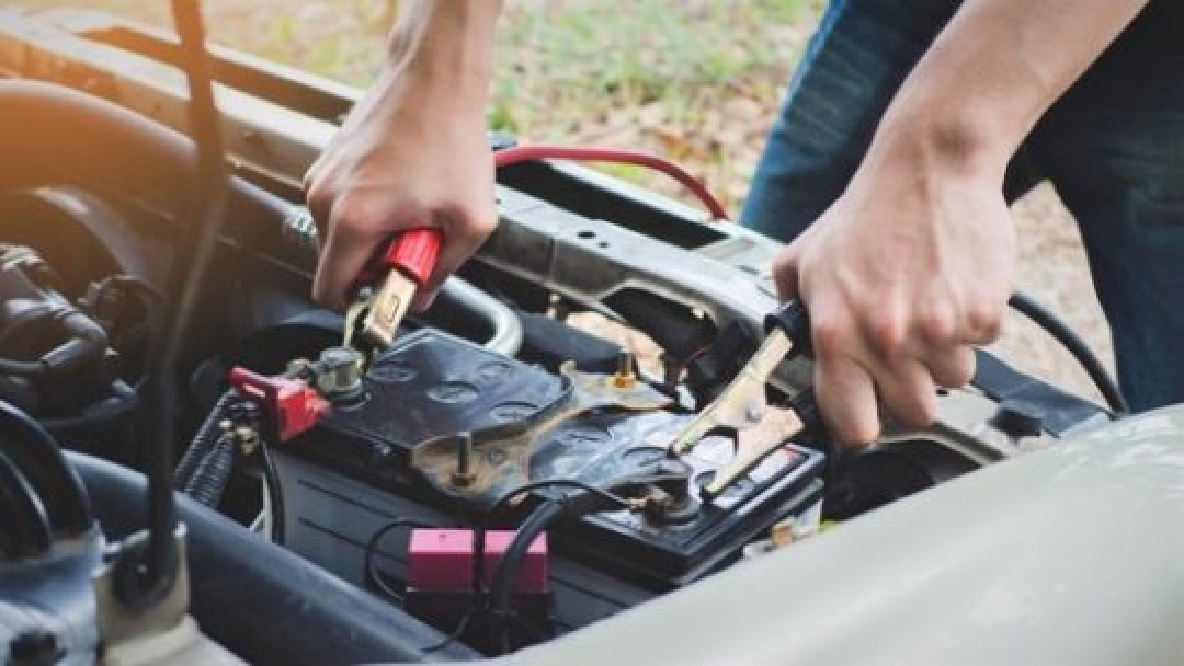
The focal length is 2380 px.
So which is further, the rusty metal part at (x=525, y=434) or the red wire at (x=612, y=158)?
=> That's the red wire.
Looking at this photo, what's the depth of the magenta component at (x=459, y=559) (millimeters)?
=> Estimated at 971 mm.
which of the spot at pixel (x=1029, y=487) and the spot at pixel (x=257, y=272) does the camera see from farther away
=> The spot at pixel (x=257, y=272) is the farther one.
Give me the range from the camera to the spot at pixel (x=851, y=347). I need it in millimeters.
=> Close to 1049 mm.
